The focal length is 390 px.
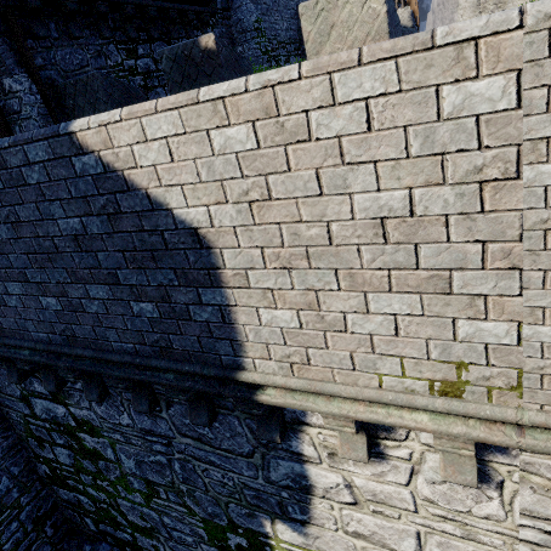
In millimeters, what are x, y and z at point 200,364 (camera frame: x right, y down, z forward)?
(-745, 864, 4030)

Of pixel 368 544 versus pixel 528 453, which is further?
pixel 368 544

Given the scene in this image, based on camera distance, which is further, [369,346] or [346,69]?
[369,346]

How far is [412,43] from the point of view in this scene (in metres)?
1.92

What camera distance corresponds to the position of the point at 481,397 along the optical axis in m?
2.87

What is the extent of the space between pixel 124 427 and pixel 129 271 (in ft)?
12.5

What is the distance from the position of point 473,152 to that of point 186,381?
3.66 m

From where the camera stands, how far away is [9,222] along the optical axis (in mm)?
4244

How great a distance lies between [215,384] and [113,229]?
192 cm

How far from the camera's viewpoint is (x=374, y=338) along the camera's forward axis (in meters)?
3.00

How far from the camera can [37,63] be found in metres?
8.59

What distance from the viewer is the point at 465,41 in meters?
1.82

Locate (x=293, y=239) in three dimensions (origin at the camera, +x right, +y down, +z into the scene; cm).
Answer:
(13, -28, 285)

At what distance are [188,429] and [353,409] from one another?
3.03m

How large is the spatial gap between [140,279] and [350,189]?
2.30m

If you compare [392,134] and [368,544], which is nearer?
[392,134]

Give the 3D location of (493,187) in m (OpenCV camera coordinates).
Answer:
(1.23, -0.50, 2.12)

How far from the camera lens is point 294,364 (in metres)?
3.50

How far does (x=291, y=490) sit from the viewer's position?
543 centimetres

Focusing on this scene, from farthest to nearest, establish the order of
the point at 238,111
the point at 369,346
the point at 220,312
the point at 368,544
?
the point at 368,544 → the point at 220,312 → the point at 369,346 → the point at 238,111

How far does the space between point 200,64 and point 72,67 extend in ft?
15.4

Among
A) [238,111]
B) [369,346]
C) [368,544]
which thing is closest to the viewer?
[238,111]

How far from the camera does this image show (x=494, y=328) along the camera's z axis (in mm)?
2557
